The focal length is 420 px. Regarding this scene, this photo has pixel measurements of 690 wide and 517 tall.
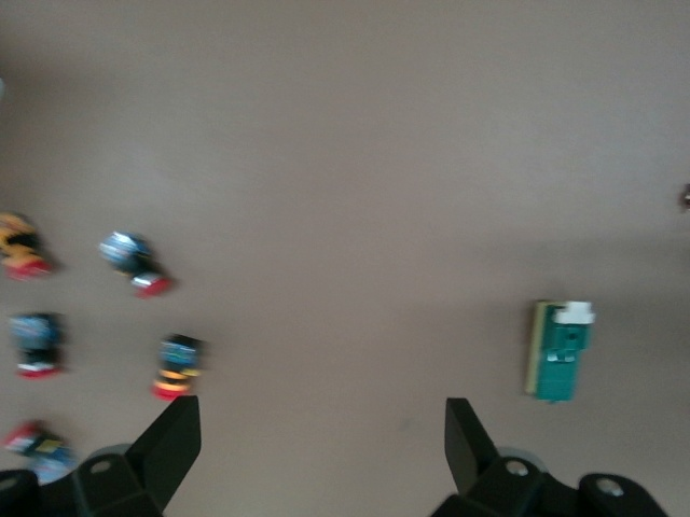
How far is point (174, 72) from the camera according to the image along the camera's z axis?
19.11 inches

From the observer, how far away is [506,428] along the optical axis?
55.5 cm

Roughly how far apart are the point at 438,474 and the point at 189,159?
519 mm

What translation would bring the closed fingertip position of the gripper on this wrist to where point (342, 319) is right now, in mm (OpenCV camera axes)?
(3, 9, 366)

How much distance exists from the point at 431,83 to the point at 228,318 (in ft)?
1.24

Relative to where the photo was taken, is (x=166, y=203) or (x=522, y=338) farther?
(x=522, y=338)

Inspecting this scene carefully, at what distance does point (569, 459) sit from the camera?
563 mm

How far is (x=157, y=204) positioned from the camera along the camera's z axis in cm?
50.6

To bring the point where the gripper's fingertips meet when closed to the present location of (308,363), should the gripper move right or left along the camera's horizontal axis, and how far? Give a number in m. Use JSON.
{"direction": "left", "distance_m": 0.040}

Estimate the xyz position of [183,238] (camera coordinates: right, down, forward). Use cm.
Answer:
(-20.2, -3.0, 51.2)

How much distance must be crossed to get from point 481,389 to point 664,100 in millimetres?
421

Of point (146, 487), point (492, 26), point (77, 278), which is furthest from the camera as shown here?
point (77, 278)

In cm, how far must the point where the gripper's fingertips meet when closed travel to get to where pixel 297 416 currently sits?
41.0

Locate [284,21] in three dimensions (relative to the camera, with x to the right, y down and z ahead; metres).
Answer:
(-0.074, -0.281, 0.480)

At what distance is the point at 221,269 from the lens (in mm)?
518

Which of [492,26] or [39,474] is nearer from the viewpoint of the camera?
[492,26]

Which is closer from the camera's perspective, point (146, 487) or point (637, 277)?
point (146, 487)

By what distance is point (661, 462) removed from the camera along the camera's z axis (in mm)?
566

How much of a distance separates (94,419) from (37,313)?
0.15 meters

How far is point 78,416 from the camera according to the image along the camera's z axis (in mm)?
541

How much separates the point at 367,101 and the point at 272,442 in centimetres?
44.9

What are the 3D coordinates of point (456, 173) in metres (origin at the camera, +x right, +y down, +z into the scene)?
(0.132, -0.109, 0.508)

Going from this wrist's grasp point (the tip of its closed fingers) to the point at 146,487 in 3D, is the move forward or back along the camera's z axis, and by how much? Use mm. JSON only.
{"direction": "back", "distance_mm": 49}

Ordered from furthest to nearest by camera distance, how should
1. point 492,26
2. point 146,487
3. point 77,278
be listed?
point 77,278 > point 492,26 > point 146,487

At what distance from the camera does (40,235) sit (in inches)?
20.00

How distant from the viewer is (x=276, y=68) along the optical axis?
48.7cm

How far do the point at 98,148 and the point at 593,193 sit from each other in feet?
1.99
